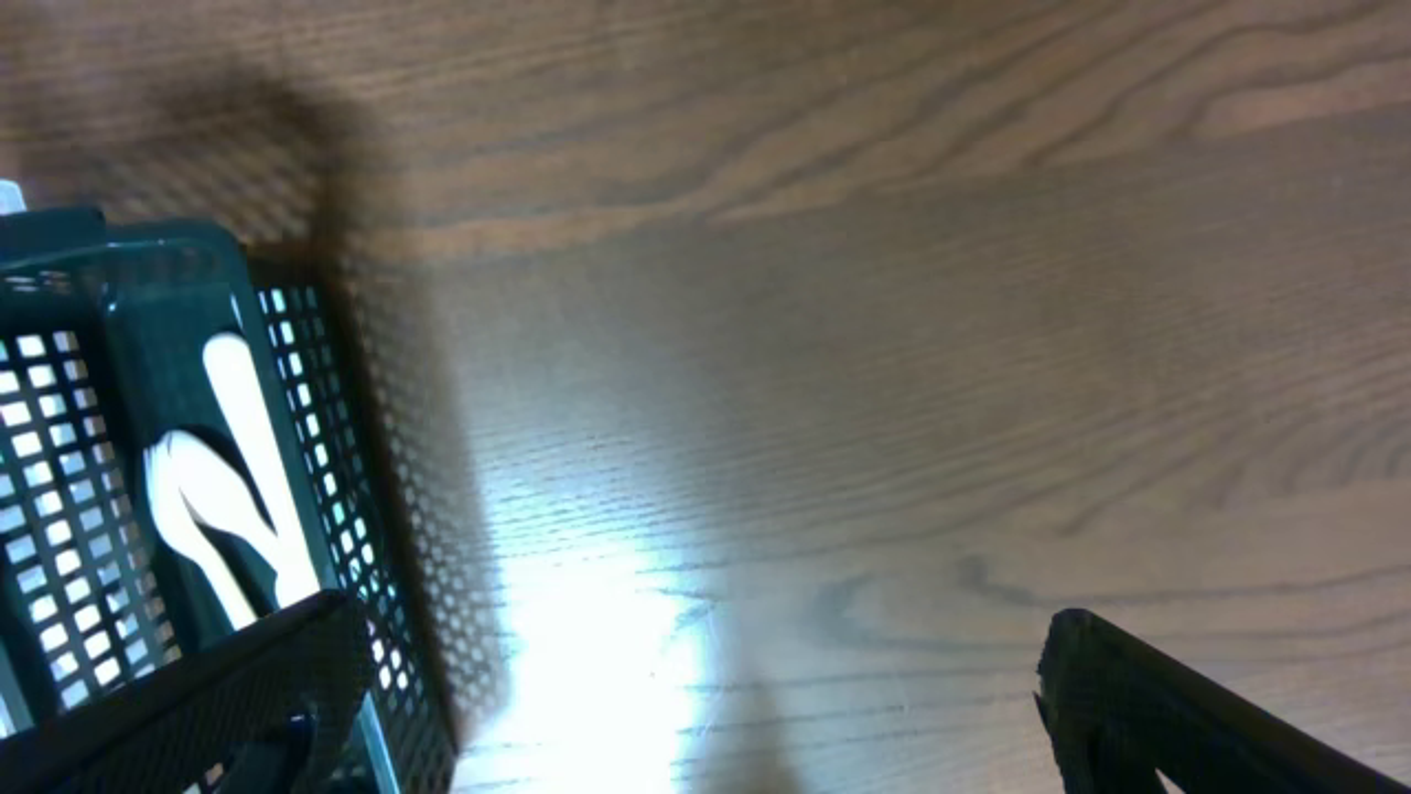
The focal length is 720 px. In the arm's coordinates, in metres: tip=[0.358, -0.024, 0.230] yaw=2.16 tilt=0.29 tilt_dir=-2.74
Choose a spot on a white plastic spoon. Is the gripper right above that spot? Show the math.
White plastic spoon: at (179, 530)
Spot straight below the gripper: (673, 393)
Gap right in the image ≈ -0.226 m
Gap up in the image ≈ -0.062 m
Image right, in the arm's axes = (cos(yaw), sin(yaw)) = (cos(2.16), sin(2.16)) = (-0.556, 0.831)
Image up, in the arm's axes = (-sin(yaw), cos(yaw)) = (-0.831, -0.556)
Move = gap right × image right + gap up × image up = -0.226 × (-0.556, 0.831) + (-0.062) × (-0.831, -0.556) = (0.177, -0.153) m
Target = tip + move = (0.358, -0.024) + (0.177, -0.153) = (0.535, -0.177) m
Distance to move = √(0.177² + (-0.153)²) = 0.234 m
Lined up (within 0.02 m)? 0.234 ≥ 0.02, so no
